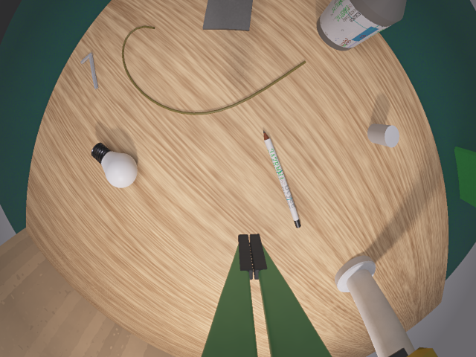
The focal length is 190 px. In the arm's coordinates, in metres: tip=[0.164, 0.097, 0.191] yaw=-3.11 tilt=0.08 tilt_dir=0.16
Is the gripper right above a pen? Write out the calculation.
Pen: at (282, 179)
Going straight down, the gripper lands at: (248, 186)
Error right in the picture ≈ 0.044 m
Error up in the picture ≈ 0.013 m
Picture right, in the arm's axes = (cos(yaw), sin(yaw)) = (cos(-3.11), sin(-3.11)) = (-1.000, -0.032)
Picture up, in the arm's axes = (-sin(yaw), cos(yaw)) = (0.032, -1.000)
Move = error right × picture right + error up × picture up = 0.044 × (-1.000, -0.032) + 0.013 × (0.032, -1.000) = (-0.044, -0.014) m
New position = tip + move = (0.164, 0.097) + (-0.044, -0.014) = (0.120, 0.083) m
Distance to move = √((-0.044)² + (-0.014)²) = 0.046 m
Lined up (within 0.02 m)? 0.046 ≥ 0.02, so no
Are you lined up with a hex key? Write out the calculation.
Hex key: at (92, 68)
Going straight down, the gripper lands at: (248, 186)
Error right in the picture ≈ -0.245 m
Error up in the picture ≈ 0.202 m
Picture right, in the arm's axes = (cos(yaw), sin(yaw)) = (cos(-3.11), sin(-3.11)) = (-1.000, -0.032)
Picture up, in the arm's axes = (-sin(yaw), cos(yaw)) = (0.032, -1.000)
Move = error right × picture right + error up × picture up = -0.245 × (-1.000, -0.032) + 0.202 × (0.032, -1.000) = (0.251, -0.194) m
New position = tip + move = (0.164, 0.097) + (0.251, -0.194) = (0.415, -0.097) m
Distance to move = √(0.251² + (-0.194)²) = 0.317 m
Lined up (within 0.02 m)? 0.317 ≥ 0.02, so no
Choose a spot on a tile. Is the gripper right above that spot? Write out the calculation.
Tile: at (227, 15)
Going straight down, the gripper lands at: (248, 186)
Error right in the picture ≈ -0.021 m
Error up in the picture ≈ 0.239 m
Picture right, in the arm's axes = (cos(yaw), sin(yaw)) = (cos(-3.11), sin(-3.11)) = (-1.000, -0.032)
Picture up, in the arm's axes = (-sin(yaw), cos(yaw)) = (0.032, -1.000)
Move = error right × picture right + error up × picture up = -0.021 × (-1.000, -0.032) + 0.239 × (0.032, -1.000) = (0.029, -0.238) m
New position = tip + move = (0.164, 0.097) + (0.029, -0.238) = (0.193, -0.141) m
Distance to move = √(0.029² + (-0.238)²) = 0.240 m
Lined up (within 0.02 m)? 0.240 ≥ 0.02, so no
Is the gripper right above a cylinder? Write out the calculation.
Cylinder: at (383, 134)
Going straight down, the gripper lands at: (248, 186)
Error right in the picture ≈ 0.176 m
Error up in the picture ≈ 0.080 m
Picture right, in the arm's axes = (cos(yaw), sin(yaw)) = (cos(-3.11), sin(-3.11)) = (-1.000, -0.032)
Picture up, in the arm's axes = (-sin(yaw), cos(yaw)) = (0.032, -1.000)
Move = error right × picture right + error up × picture up = 0.176 × (-1.000, -0.032) + 0.080 × (0.032, -1.000) = (-0.173, -0.086) m
New position = tip + move = (0.164, 0.097) + (-0.173, -0.086) = (-0.009, 0.011) m
Distance to move = √((-0.173)² + (-0.086)²) = 0.193 m
Lined up (within 0.02 m)? 0.193 ≥ 0.02, so no
